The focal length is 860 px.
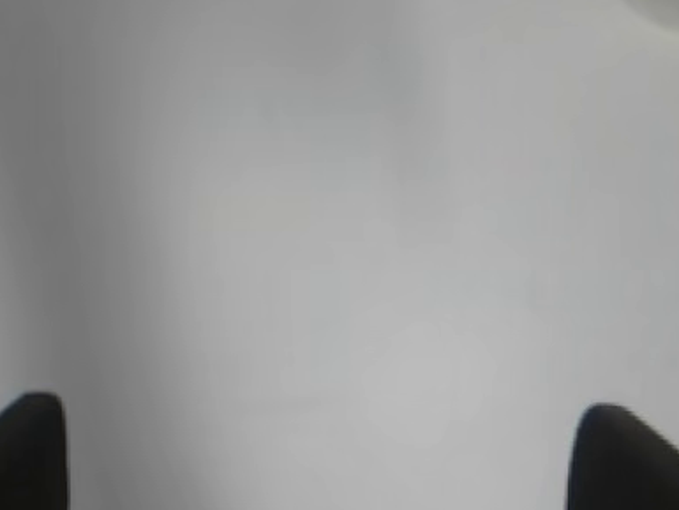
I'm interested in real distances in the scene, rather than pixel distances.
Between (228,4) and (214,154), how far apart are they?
0.05m

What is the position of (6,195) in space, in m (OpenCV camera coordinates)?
(-0.119, -0.021, 0.305)

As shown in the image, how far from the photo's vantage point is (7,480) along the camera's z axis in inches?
3.83

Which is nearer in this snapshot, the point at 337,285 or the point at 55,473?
the point at 55,473

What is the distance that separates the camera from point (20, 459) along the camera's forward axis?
0.330 ft

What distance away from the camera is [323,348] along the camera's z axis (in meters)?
0.32

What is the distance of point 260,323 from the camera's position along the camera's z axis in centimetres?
31.9

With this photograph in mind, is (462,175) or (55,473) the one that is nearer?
(55,473)

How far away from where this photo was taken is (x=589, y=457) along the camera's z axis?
0.378 feet

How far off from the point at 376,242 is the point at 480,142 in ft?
0.17

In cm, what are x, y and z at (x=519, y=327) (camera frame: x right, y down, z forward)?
(6.6, 2.7, 32.5)

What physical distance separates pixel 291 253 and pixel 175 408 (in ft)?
0.24

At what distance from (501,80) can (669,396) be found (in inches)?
5.26

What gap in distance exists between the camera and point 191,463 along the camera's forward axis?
32.7 cm

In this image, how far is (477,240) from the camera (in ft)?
1.04

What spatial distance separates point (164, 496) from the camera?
0.33 meters

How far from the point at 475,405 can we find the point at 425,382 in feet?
0.07

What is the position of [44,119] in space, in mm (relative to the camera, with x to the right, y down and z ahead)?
(-104, -48, 302)

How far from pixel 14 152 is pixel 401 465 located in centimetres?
18.2

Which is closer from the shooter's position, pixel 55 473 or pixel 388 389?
pixel 55 473

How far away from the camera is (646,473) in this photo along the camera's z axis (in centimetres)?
10.1
